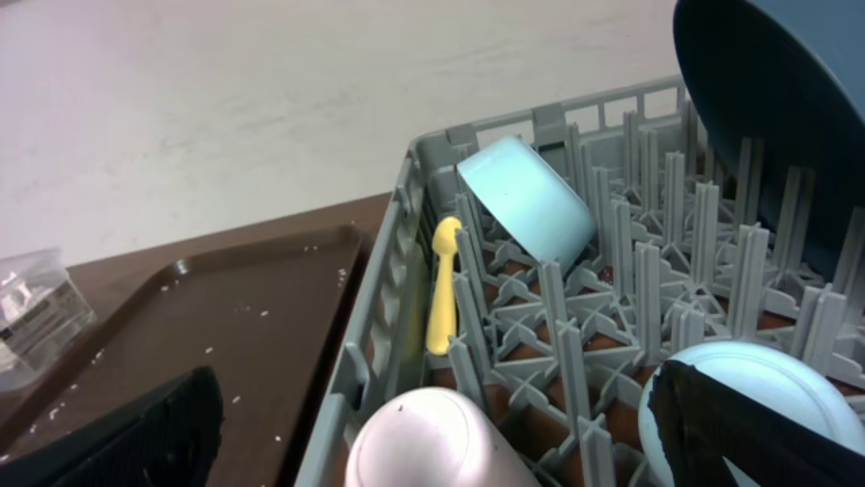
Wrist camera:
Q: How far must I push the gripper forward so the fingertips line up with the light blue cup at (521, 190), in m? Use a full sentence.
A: Moving straight along its axis, the tool tip reaches the level of the light blue cup at (521, 190) after 0.218 metres.
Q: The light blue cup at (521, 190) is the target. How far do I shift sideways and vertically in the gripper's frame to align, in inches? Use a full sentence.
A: To line the gripper up with the light blue cup at (521, 190) in its own frame, it should move 2.5 inches to the right and 0.9 inches down.
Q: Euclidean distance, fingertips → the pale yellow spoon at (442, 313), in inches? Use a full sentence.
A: The pale yellow spoon at (442, 313) lies roughly 9.5 inches from the fingertips.
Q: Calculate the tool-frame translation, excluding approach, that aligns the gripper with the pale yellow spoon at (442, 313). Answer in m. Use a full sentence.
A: To center the pale yellow spoon at (442, 313) on the tool axis, the gripper moves 0.010 metres to the right and 0.119 metres down.
